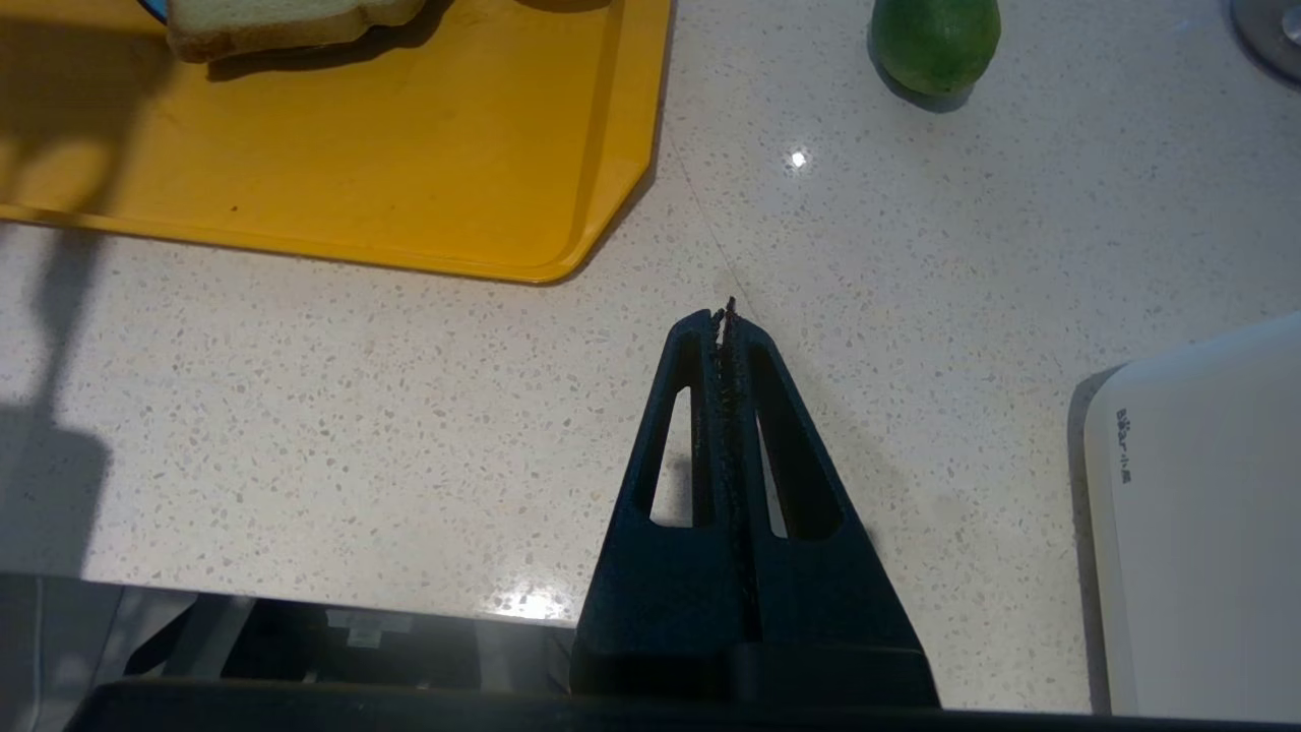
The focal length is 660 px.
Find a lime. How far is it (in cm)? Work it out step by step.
Pixel: (932, 34)
Edge pixels: (875, 47), (995, 47)
Size in pixels = 995 - 875 = 120 px
Physical size ≈ 6.3 cm
Depth = focal length × physical size / size in pixels = 660 × 6.3 / 120 = 34.6 cm
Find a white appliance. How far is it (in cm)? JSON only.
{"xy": [1194, 413], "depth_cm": 26.0}
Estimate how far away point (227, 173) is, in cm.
35.4
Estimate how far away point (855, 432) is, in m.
0.335
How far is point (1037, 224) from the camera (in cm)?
37.6
